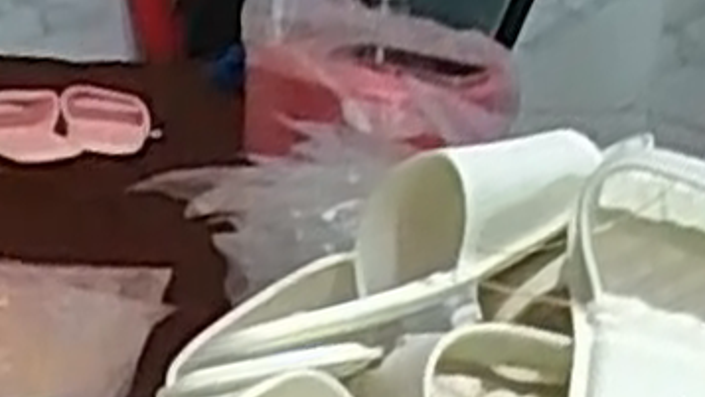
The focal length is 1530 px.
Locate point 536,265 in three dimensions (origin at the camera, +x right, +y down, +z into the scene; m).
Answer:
(0.076, 0.028, 0.640)

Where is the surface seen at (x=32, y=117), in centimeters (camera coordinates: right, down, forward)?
(-35.5, -9.0, 168.2)

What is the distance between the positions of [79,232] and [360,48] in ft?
2.32

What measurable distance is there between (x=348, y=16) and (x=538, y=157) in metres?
1.24

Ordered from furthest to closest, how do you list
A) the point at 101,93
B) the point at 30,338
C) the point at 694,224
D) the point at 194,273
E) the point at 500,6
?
the point at 500,6
the point at 101,93
the point at 194,273
the point at 30,338
the point at 694,224

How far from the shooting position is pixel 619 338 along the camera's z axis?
52.2cm

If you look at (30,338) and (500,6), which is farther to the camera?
(500,6)

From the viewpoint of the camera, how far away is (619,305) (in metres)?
0.54

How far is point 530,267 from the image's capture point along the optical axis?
639 mm

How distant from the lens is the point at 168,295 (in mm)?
1203

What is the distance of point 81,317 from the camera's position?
112.8 cm

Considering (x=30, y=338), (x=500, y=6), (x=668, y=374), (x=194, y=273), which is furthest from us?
(x=500, y=6)

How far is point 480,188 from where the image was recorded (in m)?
0.64

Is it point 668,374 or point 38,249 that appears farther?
point 38,249

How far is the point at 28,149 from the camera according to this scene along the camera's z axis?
1.68 m

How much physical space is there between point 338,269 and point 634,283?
0.659 feet

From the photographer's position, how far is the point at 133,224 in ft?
3.89

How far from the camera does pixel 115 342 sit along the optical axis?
111.1 cm

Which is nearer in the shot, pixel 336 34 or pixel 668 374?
pixel 668 374

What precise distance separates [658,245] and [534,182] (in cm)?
7.6

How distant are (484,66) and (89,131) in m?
0.45

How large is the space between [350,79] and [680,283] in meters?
1.08

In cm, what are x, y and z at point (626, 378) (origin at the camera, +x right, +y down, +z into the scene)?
(8.9, 5.9, 50.2)
